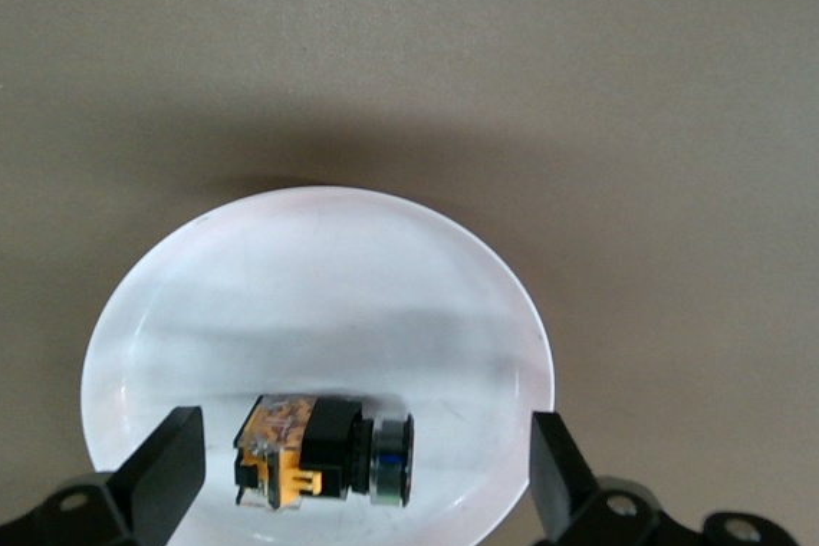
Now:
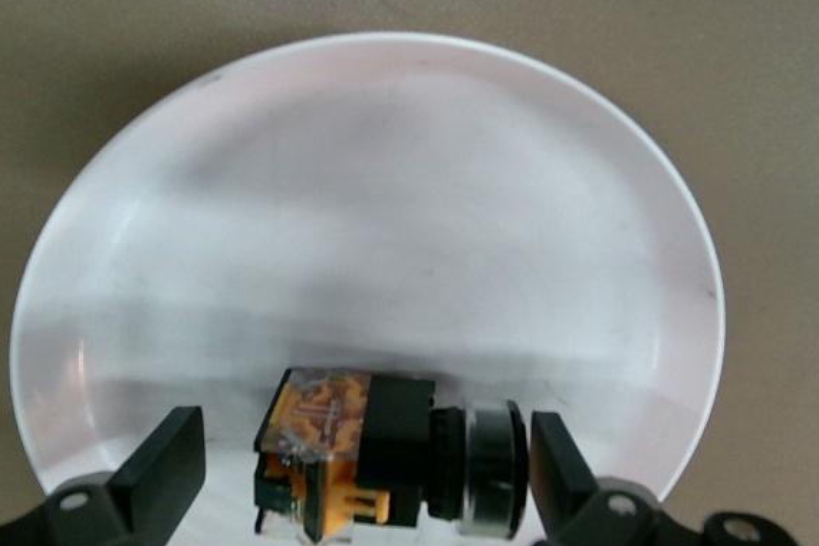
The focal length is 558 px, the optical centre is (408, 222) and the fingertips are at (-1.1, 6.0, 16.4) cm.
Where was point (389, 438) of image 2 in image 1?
[321, 439]
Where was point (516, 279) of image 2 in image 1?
[414, 330]
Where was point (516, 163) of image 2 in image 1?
[407, 255]
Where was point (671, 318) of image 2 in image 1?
[519, 354]
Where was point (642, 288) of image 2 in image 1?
[500, 334]
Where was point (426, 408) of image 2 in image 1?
[349, 420]
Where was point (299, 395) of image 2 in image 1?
[266, 413]
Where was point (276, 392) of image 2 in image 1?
[251, 411]
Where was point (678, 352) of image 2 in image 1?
[528, 377]
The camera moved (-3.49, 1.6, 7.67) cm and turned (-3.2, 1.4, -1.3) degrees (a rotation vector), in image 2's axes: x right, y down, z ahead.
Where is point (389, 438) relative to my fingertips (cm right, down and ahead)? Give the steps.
Same point in image 1: (321, 439)
Lens distortion: small
Corrected for the turn = (321, 439) rotated by (3.2, -1.4, 1.3) degrees = (304, 403)
Disparity in x = 304 - 389 = -85 px
Pixels from centre = 304 - 408 = -104 px
Depth = (focal length * move right - pixels from centre * move ahead) / disparity = (558 * (-3.49) - (-104) * 7.67) / (-85) = (-1947.42 - (-797.68)) / (-85) = -1149.74 / (-85) = 13.5 cm
Right of the camera = (x - centre x) * depth / focal length = (389 - 408) * 13.5 / 558 = -0.5 cm
Down from the camera = (y - centre y) * depth / focal length = (438 - 222) * 13.5 / 558 = 5.2 cm
From the fingertips = (right, down, depth) - fingertips = (-0.5, 5.2, 13.5) - (-1.1, 6.0, 16.4) = (0.6, -0.8, -2.9) cm
Would closing now pinch that exact spot? maybe
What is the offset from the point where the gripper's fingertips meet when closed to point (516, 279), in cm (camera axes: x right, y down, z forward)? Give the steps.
Same point in image 1: (414, 330)
Lens distortion: small
Corrected for the turn = (414, 330) rotated by (3.2, -1.4, 1.3) degrees = (398, 298)
Disparity in x = 398 - 516 = -118 px
Pixels from centre = 398 - 408 = -10 px
Depth = (focal length * move right - pixels from centre * move ahead) / disparity = (558 * (-3.49) - (-10) * 7.67) / (-118) = (-1947.42 - (-76.7)) / (-118) = -1870.72 / (-118) = 15.9 cm
Right of the camera = (x - centre x) * depth / focal length = (516 - 408) * 15.9 / 558 = 3.1 cm
Down from the camera = (y - centre y) * depth / focal length = (279 - 222) * 15.9 / 558 = 1.6 cm
From the fingertips = (right, down, depth) - fingertips = (3.1, 1.6, 15.9) - (-1.1, 6.0, 16.4) = (4.2, -4.4, -0.5) cm
Would closing now pinch that exact spot? no
